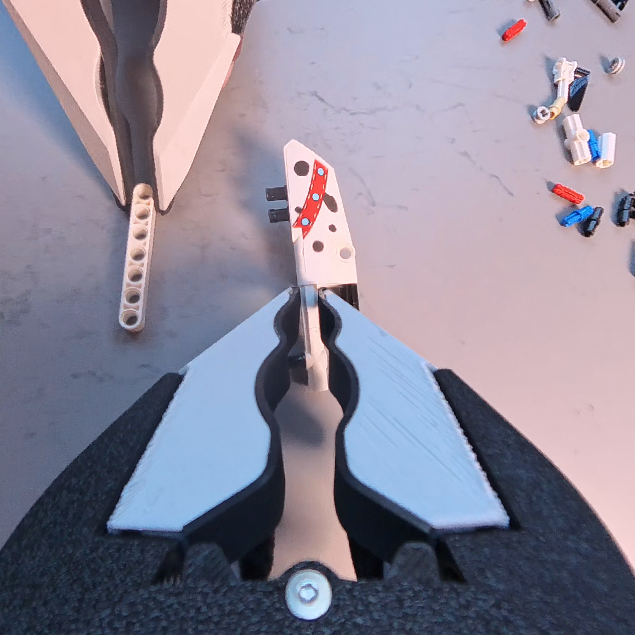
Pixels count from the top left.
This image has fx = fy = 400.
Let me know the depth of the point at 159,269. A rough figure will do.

0.16 meters

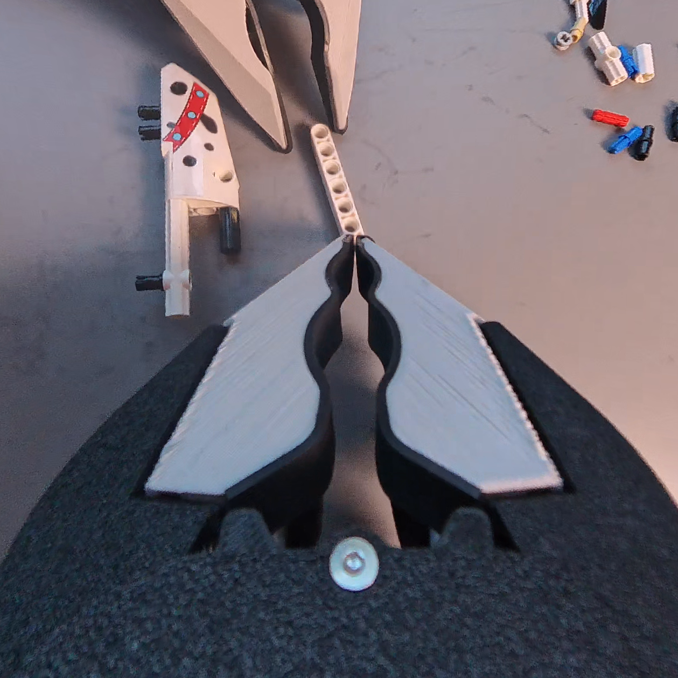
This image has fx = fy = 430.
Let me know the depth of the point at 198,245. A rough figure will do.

0.16 meters

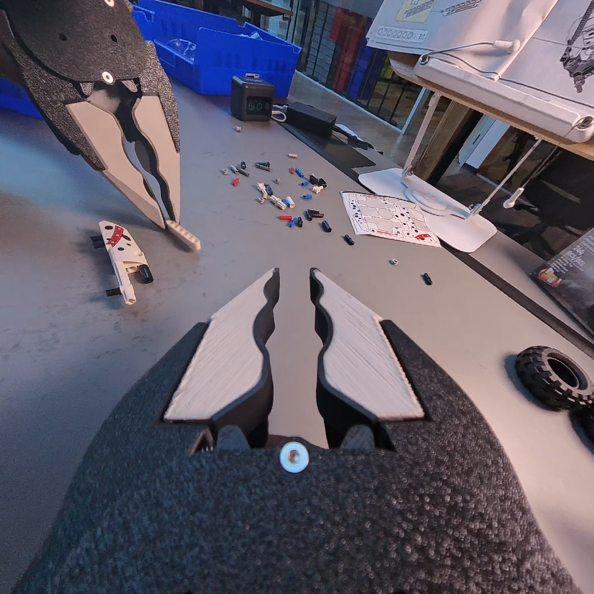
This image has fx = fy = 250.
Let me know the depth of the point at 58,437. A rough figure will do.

0.13 meters

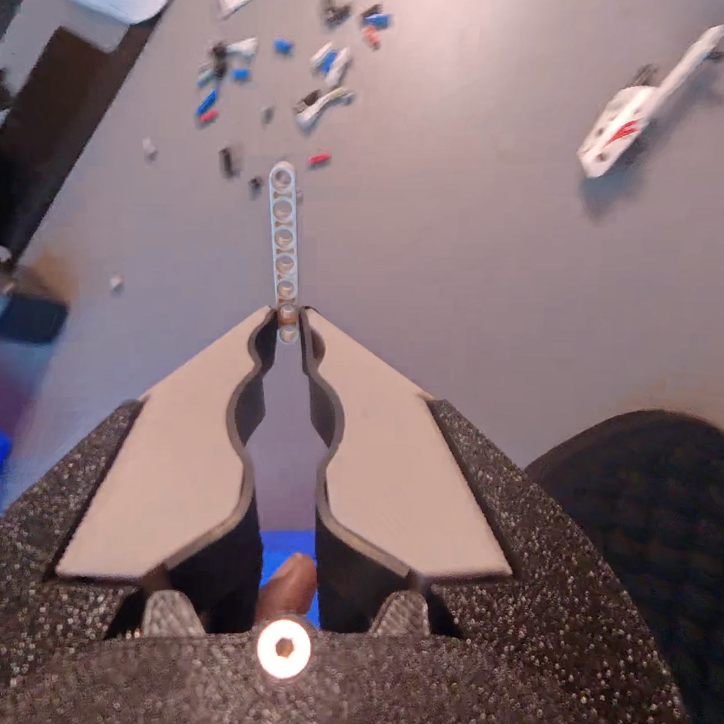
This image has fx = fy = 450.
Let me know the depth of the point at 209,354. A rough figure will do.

0.11 meters

